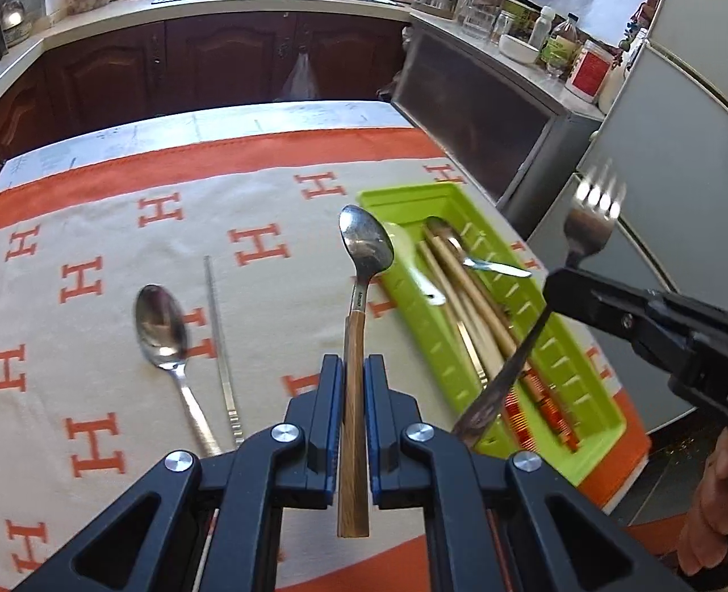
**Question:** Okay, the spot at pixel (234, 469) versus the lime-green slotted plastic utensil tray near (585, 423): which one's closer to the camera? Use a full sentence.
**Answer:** Comparing the spot at pixel (234, 469) and the lime-green slotted plastic utensil tray near (585, 423), the smaller distance from the camera belongs to the spot at pixel (234, 469).

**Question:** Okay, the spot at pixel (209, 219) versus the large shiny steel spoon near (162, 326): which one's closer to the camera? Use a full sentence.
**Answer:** Comparing the spot at pixel (209, 219) and the large shiny steel spoon near (162, 326), the smaller distance from the camera belongs to the large shiny steel spoon near (162, 326).

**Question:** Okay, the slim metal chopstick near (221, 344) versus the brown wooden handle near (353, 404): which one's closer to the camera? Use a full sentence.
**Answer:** Comparing the slim metal chopstick near (221, 344) and the brown wooden handle near (353, 404), the smaller distance from the camera belongs to the brown wooden handle.

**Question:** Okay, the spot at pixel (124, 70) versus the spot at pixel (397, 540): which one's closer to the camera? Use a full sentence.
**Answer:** Comparing the spot at pixel (124, 70) and the spot at pixel (397, 540), the smaller distance from the camera belongs to the spot at pixel (397, 540).

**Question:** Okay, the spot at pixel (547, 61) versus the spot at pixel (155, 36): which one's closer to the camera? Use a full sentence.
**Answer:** Comparing the spot at pixel (547, 61) and the spot at pixel (155, 36), the smaller distance from the camera belongs to the spot at pixel (155, 36).

